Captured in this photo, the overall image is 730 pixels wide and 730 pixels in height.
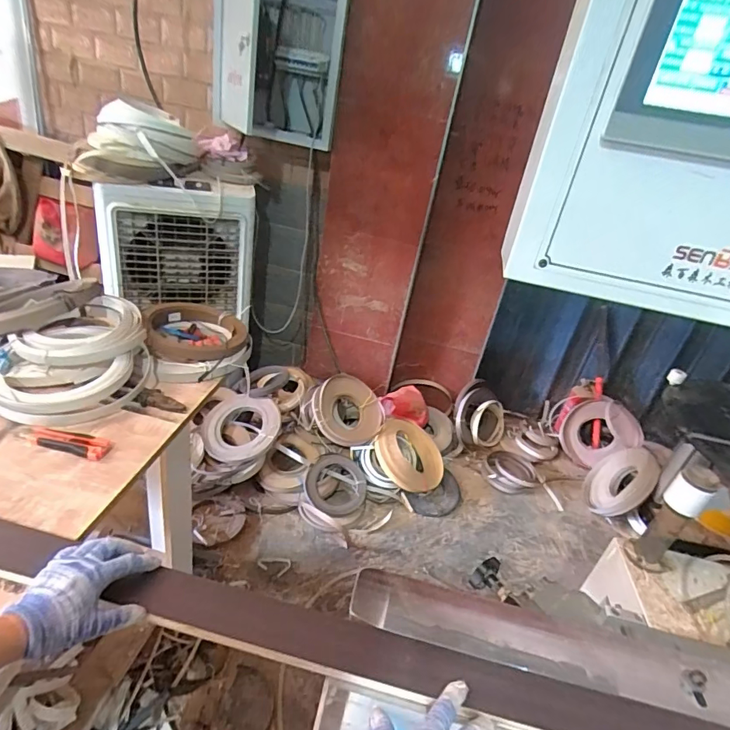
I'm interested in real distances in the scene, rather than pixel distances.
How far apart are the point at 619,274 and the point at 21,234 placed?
273.4 cm

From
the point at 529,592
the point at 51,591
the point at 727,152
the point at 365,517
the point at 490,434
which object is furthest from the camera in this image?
the point at 490,434

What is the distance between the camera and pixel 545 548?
1.646m

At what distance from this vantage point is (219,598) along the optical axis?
0.505m

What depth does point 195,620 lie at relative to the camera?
1.581ft

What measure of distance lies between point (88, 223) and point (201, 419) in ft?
3.518

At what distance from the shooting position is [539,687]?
0.478 m

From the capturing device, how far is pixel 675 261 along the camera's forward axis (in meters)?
0.448

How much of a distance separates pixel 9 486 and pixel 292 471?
1105 millimetres

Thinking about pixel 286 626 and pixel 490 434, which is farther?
pixel 490 434

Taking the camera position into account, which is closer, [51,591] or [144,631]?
[51,591]

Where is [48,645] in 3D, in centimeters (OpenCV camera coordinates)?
(-30.8, 27.2, 43.0)

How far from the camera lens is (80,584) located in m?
0.461

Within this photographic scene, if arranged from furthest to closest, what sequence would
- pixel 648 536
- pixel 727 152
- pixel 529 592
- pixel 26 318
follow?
pixel 648 536, pixel 26 318, pixel 529 592, pixel 727 152

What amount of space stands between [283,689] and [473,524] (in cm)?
84.6

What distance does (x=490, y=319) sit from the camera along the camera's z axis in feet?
6.543

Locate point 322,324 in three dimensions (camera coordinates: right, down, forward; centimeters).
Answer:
(-20.0, -18.9, 206.0)

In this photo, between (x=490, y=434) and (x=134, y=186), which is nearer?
(x=134, y=186)

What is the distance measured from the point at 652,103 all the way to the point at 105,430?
0.849 m

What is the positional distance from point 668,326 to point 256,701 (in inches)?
80.21

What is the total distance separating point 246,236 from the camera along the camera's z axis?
1876 mm

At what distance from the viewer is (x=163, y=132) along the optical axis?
198.9cm

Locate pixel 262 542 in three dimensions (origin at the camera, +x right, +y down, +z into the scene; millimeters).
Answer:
(-350, 607, 1508)
